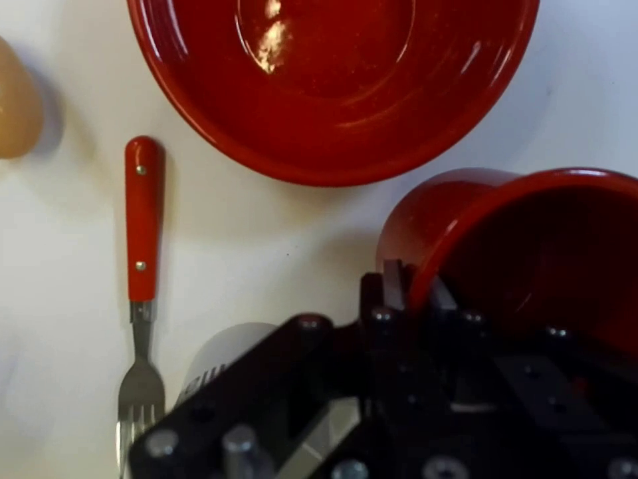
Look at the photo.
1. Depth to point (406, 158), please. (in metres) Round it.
Its depth is about 0.21 metres.
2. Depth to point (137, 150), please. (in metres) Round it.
Its depth is about 0.25 metres.
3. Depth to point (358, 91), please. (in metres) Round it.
Its depth is about 0.25 metres.
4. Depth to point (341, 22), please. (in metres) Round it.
Its depth is about 0.24 metres.
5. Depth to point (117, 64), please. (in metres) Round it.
Its depth is about 0.25 metres.
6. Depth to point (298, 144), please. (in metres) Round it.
Its depth is about 0.22 metres.
